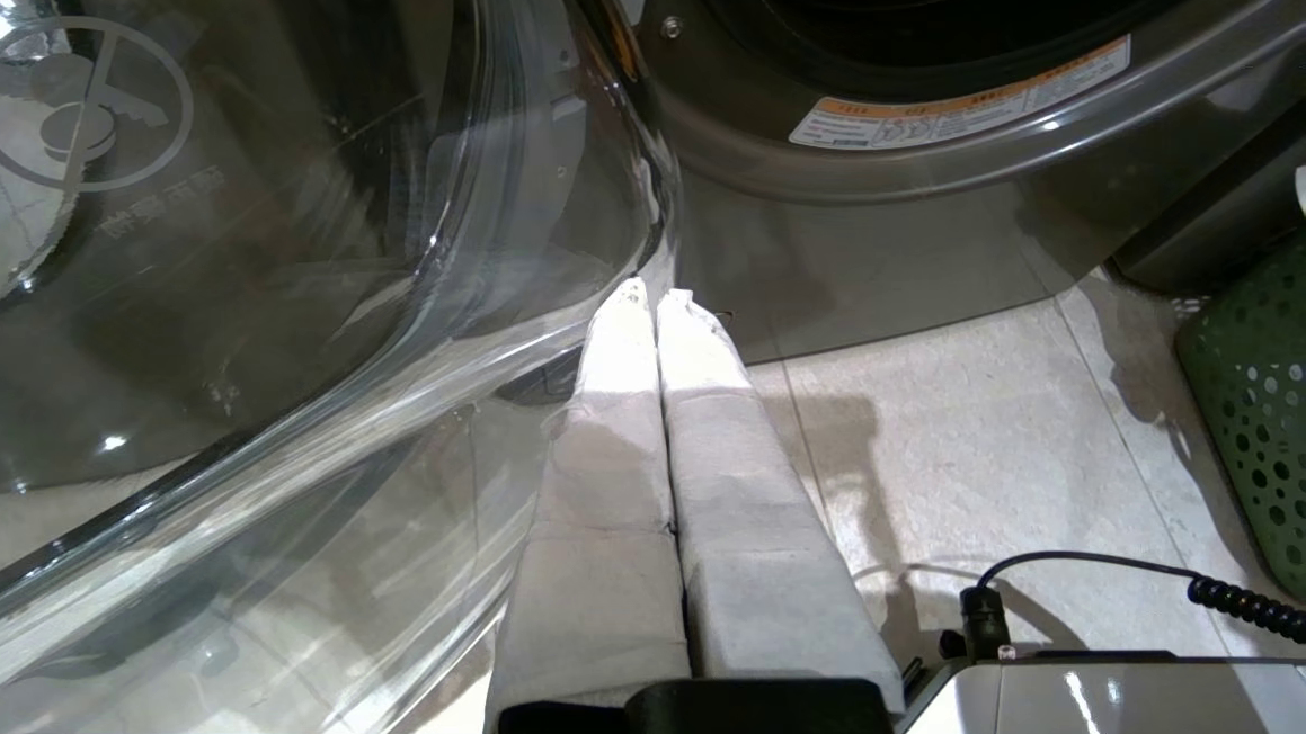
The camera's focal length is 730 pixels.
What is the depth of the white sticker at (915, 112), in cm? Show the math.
Actual span ≈ 25.3 cm
Edge pixels: (789, 139), (1124, 70)
Apparent span = √((1124 - 789)² + (139 - 70)²) = 342 px
Distance from the camera = focal length × actual span / apparent span = 730 × 25.3 / 342 = 54.0 cm
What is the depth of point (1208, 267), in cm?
79.5
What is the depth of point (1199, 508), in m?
0.753
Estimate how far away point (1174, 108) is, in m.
0.541
